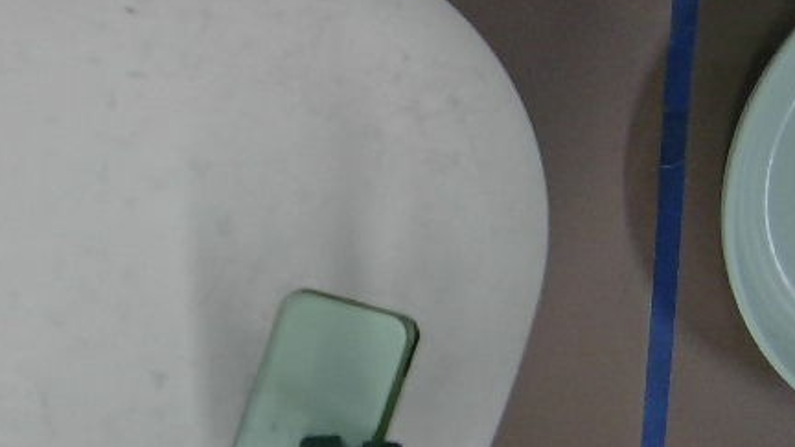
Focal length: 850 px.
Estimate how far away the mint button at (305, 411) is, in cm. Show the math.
Actual size ≈ 2.4 cm
Endpoints: (251, 393), (380, 436)
Size in the image = sqrt((380 - 251)^2 + (436 - 393)^2) = 136 px
Distance from the camera = focal length * actual size / size in the image = 850 * 2.4 / 136 = 15.0 cm
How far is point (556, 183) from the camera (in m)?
0.33
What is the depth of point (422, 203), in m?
0.14
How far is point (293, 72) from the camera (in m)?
0.14
